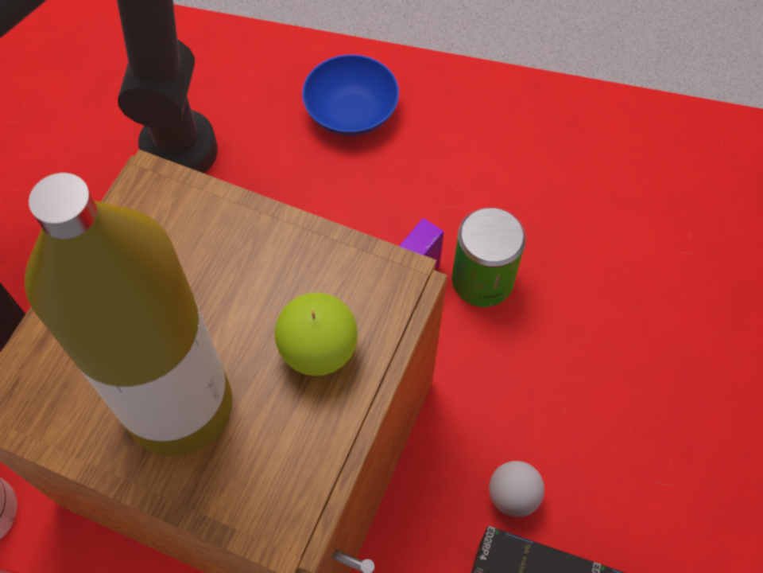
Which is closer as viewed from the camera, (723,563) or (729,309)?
(723,563)

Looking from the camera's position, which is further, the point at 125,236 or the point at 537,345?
the point at 537,345

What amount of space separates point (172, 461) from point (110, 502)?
70 millimetres

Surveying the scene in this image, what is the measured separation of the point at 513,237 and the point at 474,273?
0.058 meters

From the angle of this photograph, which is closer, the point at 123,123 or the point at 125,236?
the point at 125,236

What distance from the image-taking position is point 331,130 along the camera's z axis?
1.145 meters

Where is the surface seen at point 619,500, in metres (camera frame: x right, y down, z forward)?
(0.253, 0.226, 0.971)

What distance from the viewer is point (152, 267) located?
521mm

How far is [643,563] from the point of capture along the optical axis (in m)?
0.942

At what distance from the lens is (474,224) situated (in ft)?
3.269

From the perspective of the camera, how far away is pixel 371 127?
3.741ft

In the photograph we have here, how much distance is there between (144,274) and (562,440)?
2.011ft

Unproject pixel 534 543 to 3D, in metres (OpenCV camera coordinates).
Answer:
(0.144, 0.242, 0.864)

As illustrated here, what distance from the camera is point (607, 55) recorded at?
2225 millimetres

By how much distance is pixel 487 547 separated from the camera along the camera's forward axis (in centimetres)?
86.2

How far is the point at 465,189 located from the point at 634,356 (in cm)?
29.1

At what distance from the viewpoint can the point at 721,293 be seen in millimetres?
1082

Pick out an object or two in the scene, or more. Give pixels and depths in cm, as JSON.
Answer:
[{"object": "ball", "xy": [517, 489], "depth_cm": 92.0}, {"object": "bowl", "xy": [350, 95], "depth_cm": 120.9}]
